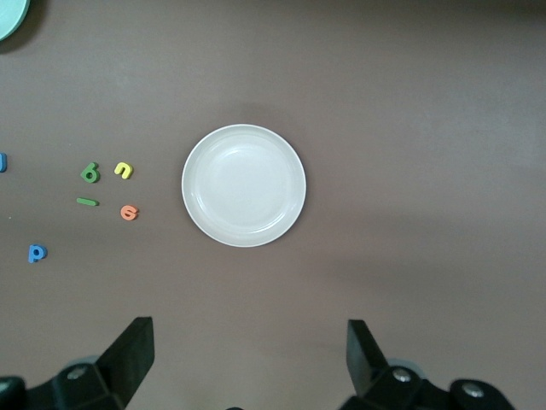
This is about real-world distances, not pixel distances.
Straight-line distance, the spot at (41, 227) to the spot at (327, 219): 50 cm.
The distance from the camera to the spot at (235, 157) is 54 cm.
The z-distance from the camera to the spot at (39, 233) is 57 cm.
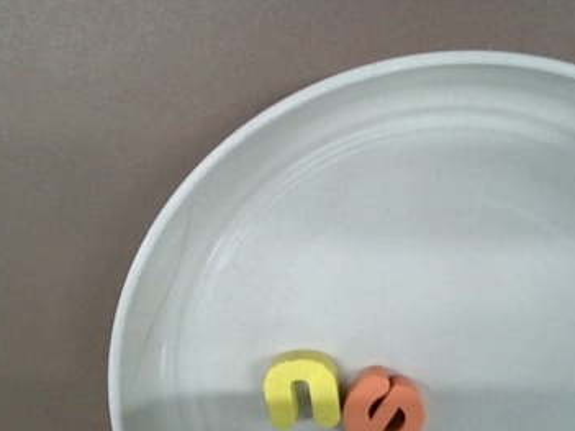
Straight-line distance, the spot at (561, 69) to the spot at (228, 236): 10 cm.
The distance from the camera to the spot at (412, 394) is 19 cm.
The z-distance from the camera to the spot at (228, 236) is 19 cm.
